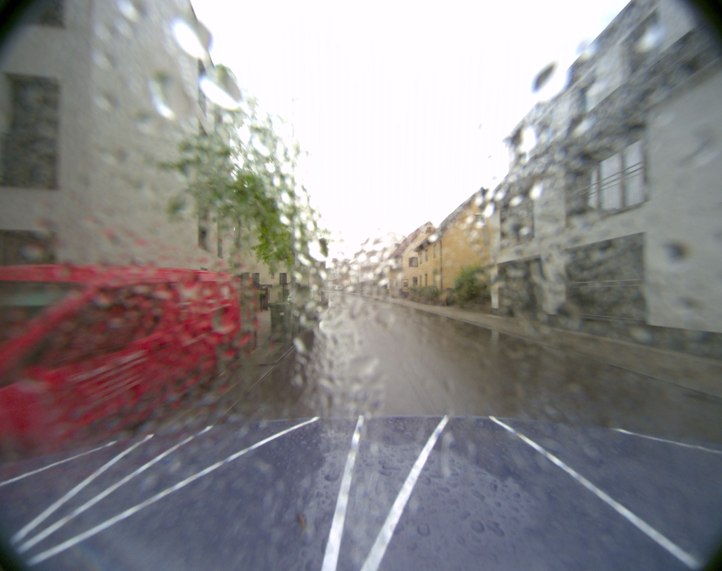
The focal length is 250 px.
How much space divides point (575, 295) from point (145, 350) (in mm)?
10593

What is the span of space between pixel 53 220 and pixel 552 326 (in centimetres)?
1385

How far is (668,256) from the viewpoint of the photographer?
5512mm

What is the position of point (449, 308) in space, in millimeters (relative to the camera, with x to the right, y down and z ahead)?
(6256, 1458, 18296)

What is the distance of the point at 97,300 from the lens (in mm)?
2253

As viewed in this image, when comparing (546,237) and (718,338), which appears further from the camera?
(546,237)

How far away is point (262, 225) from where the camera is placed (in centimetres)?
534

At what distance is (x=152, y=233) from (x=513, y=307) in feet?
47.6

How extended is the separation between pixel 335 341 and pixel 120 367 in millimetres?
5970

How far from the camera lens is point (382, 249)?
51.3m

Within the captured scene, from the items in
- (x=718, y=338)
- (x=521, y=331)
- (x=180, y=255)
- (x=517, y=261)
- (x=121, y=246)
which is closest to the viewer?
(x=718, y=338)

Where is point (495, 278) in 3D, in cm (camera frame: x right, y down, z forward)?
(670, -51, 1273)

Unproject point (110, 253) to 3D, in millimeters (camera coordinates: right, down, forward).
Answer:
(-6077, -835, 6117)

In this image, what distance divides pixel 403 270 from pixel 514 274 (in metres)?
22.4

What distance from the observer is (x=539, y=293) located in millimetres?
10283

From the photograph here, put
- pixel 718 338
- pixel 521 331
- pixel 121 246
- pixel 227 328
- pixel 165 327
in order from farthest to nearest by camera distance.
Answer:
pixel 521 331
pixel 121 246
pixel 718 338
pixel 227 328
pixel 165 327

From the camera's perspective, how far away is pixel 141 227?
7367 mm

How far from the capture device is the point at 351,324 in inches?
446

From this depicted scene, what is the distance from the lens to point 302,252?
10780 mm

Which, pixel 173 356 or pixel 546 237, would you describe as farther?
pixel 546 237

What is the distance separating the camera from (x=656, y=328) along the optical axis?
577cm

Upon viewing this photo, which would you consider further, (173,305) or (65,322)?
(173,305)

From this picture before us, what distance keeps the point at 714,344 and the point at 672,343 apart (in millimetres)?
683
